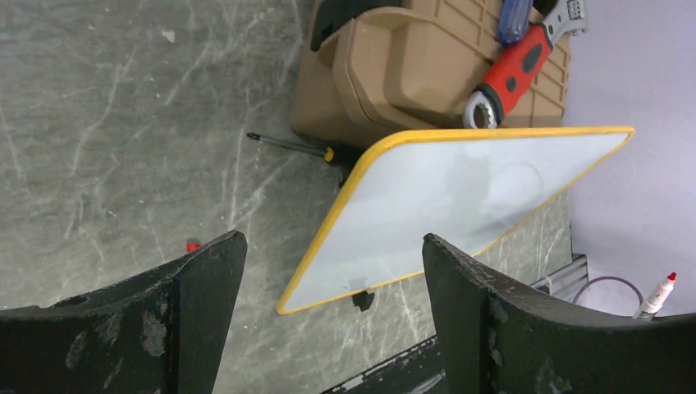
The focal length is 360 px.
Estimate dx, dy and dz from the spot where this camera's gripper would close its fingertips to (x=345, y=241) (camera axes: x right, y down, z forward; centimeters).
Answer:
(0.5, 1.8, 14.6)

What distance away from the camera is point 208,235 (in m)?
0.373

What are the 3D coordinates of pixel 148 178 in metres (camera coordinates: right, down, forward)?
(-0.192, -0.020, 0.341)

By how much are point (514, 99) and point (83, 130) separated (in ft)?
1.199

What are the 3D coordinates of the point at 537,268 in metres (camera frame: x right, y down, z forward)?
(0.394, 0.142, 0.729)

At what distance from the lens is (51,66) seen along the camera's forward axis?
300 mm

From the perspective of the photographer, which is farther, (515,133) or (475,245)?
(475,245)

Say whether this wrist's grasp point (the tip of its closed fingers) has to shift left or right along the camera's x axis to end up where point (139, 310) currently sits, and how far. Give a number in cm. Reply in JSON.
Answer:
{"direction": "left", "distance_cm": 3.8}

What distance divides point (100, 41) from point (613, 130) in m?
0.489

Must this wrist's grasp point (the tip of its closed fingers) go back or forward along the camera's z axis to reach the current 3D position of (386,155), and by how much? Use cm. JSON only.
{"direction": "forward", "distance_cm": 5.9}

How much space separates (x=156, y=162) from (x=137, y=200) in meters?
0.041

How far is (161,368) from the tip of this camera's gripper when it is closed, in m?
0.080

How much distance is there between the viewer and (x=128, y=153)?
33.1cm

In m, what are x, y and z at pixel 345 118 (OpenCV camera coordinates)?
(-0.001, -0.073, 0.320)

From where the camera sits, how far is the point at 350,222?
0.268m

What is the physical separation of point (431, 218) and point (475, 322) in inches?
9.87

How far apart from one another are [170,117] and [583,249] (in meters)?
0.917

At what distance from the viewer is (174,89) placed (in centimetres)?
35.2

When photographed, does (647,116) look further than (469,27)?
Yes

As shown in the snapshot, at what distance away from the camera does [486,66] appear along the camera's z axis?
28.0 cm

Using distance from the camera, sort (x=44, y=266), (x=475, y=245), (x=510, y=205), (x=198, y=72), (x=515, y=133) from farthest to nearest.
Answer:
1. (x=475, y=245)
2. (x=510, y=205)
3. (x=198, y=72)
4. (x=44, y=266)
5. (x=515, y=133)

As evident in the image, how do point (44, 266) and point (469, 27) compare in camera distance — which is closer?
point (469, 27)

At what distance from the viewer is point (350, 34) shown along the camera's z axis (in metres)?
0.259

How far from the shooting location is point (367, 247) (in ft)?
1.079

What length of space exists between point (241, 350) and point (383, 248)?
200mm

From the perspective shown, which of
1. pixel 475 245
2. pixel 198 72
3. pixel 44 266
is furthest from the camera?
pixel 475 245

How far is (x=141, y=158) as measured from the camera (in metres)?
0.338
